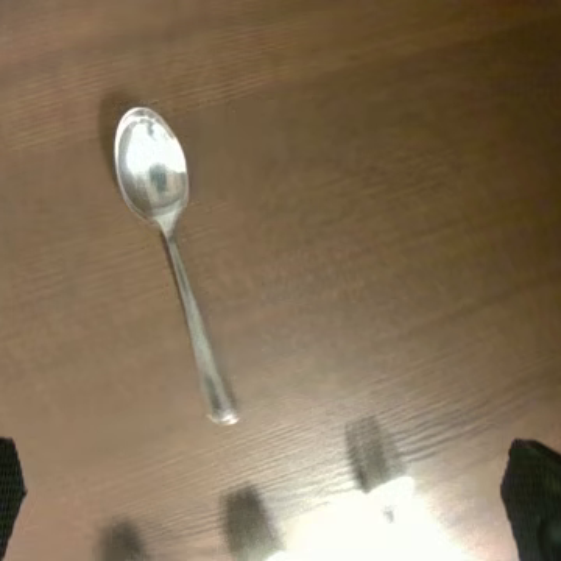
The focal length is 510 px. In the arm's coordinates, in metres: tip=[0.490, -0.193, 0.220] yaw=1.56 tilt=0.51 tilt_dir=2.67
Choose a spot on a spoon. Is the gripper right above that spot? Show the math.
Spoon: at (153, 178)
Spot straight below the gripper: (172, 342)
Gap right in the picture ≈ -0.014 m
Gap up in the picture ≈ 0.098 m
Picture right, in the arm's axes = (cos(yaw), sin(yaw)) = (cos(1.56), sin(1.56)) = (0.011, 1.000)
Picture up, in the arm's axes = (-sin(yaw), cos(yaw)) = (-1.000, 0.011)
Move = gap right · picture right + gap up · picture up = -0.014 · (0.011, 1.000) + 0.098 · (-1.000, 0.011) = (-0.098, -0.013) m
Goal = tip + move = (0.490, -0.193) + (-0.098, -0.013) = (0.392, -0.206) m
Distance to move = √((-0.098)² + (-0.013)²) = 0.099 m
Lined up (within 0.02 m)? 0.099 ≥ 0.02, so no
